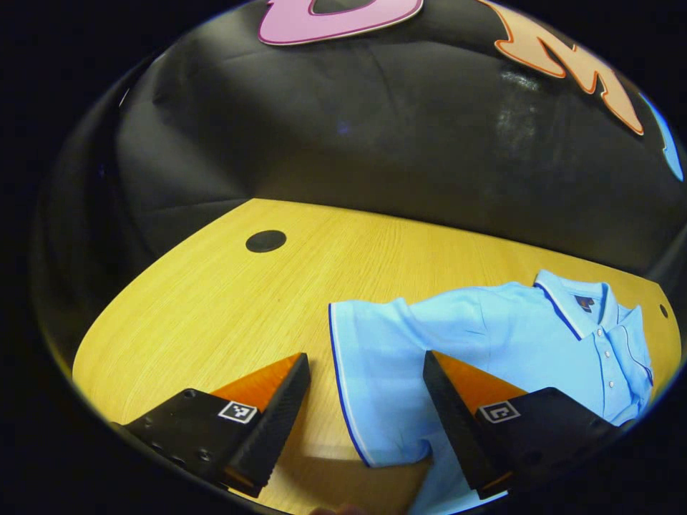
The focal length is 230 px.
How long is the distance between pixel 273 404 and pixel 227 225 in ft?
0.95

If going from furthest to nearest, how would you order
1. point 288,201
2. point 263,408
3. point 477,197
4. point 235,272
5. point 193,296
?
point 288,201 > point 477,197 > point 235,272 > point 193,296 > point 263,408

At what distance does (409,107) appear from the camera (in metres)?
0.21

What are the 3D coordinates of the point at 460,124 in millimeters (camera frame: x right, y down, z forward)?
(136, -187, 208)

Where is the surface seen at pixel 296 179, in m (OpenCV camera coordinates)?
(-0.076, -0.139, 0.337)

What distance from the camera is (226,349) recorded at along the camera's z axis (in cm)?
13.8

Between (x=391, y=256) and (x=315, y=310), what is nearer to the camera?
(x=315, y=310)

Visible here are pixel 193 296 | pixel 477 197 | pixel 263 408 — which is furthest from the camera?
pixel 477 197

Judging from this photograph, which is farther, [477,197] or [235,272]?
[477,197]

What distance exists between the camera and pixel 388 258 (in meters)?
0.23

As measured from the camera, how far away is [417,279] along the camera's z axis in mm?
205

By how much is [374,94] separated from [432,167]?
0.443 ft

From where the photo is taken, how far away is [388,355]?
14.0 cm

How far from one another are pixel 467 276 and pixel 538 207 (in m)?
0.19

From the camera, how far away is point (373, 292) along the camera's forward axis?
191mm

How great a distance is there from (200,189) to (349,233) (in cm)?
32.2

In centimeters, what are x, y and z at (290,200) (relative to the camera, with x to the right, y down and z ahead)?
(-9.0, -10.8, 36.9)

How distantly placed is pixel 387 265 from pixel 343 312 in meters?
0.08

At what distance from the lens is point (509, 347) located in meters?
0.13

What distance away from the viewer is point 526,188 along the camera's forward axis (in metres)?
0.22

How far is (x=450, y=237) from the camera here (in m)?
0.28

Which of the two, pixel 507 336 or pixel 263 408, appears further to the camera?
pixel 507 336

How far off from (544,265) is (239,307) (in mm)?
368
